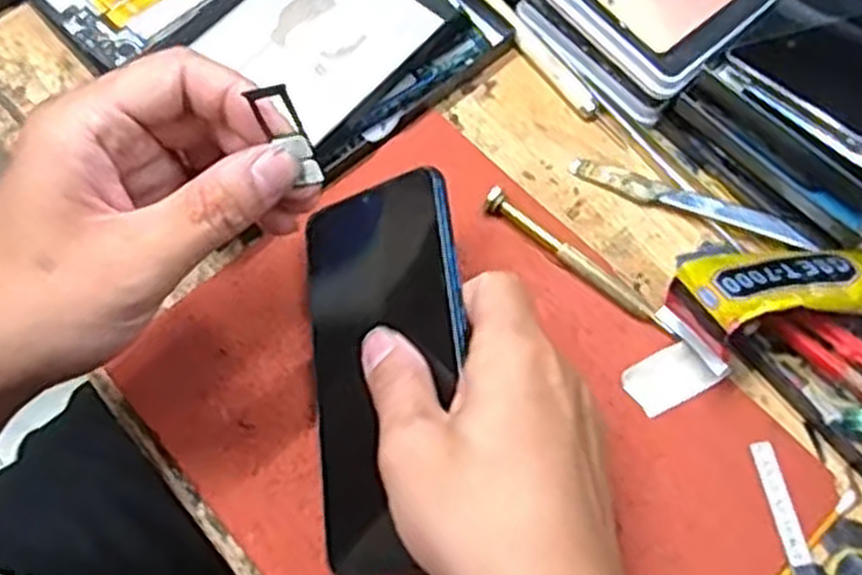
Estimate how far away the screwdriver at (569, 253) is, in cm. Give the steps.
Opposite edges: (487, 192), (677, 339)
Actual size across the view ≈ 11.3 cm
Size in pixels = sqrt((677 - 487)^2 + (339 - 192)^2) = 240 px
Focal length ≈ 880 px
Distance from the camera = focal length * actual size / size in pixels = 880 * 11.3 / 240 = 41.4 cm
